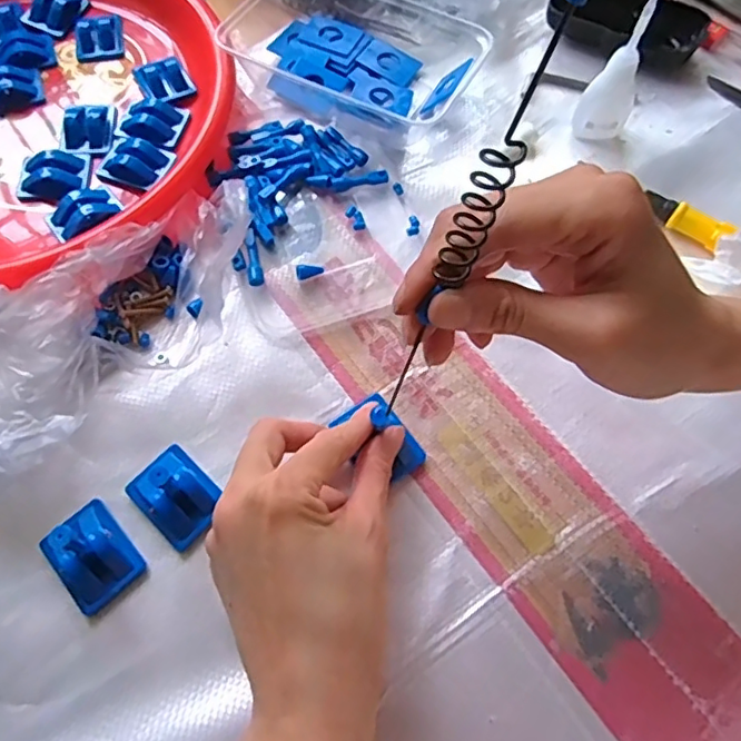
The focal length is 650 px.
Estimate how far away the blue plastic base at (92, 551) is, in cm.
30.7
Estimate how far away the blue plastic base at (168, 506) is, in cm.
32.0
